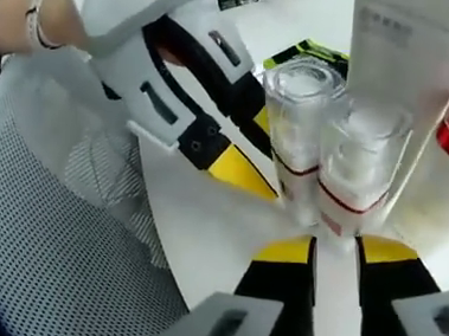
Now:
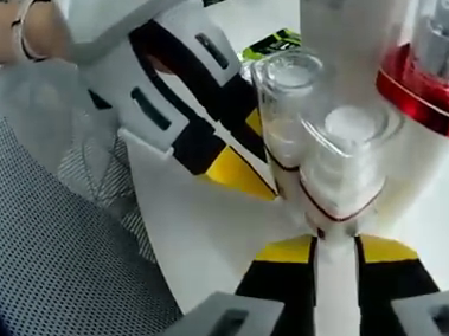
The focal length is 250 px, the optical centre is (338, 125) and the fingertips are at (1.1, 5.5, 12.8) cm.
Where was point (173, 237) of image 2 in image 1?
[180, 234]
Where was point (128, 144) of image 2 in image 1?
[137, 141]
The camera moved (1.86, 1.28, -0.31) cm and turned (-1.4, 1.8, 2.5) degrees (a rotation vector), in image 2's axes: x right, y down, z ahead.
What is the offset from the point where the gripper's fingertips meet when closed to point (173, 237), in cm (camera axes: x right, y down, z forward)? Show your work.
Same point in image 1: (180, 234)
Lens distortion: too large to triangulate
Depth ~ 14.5 cm
Right of the camera ~ -12.5 cm
Down from the camera ~ 8.5 cm
Offset = (right, down, depth) - fingertips = (-12.5, 8.5, 14.5) - (1.1, 5.5, 12.8) = (-13.6, 3.0, 1.7) cm
Is that point where the fingertips would close? no
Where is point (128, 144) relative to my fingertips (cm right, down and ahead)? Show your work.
Same point in image 1: (137, 141)
Lens distortion: too large to triangulate
Depth ~ 19.6 cm
Right of the camera ~ -22.4 cm
Down from the camera ~ 2.1 cm
Offset = (right, down, depth) - fingertips = (-22.4, 2.1, 19.6) - (1.1, 5.5, 12.8) = (-23.5, -3.4, 6.8) cm
Is that point where the fingertips would close? no
